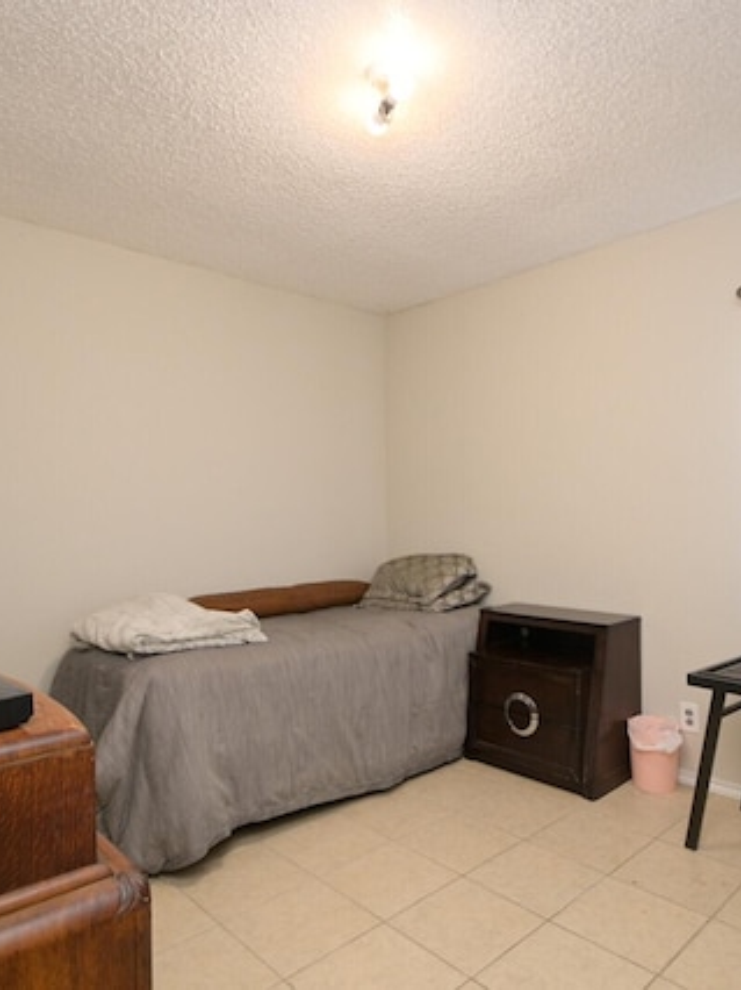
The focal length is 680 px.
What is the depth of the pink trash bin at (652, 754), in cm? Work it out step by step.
Edge pixels: (655, 715), (655, 794)
Actual span ≈ 31.7 cm
Span in the image = 794 - 715 = 79 px
Depth = focal length × actual span / span in the image = 680 × 31.7 / 79 = 272.9 cm
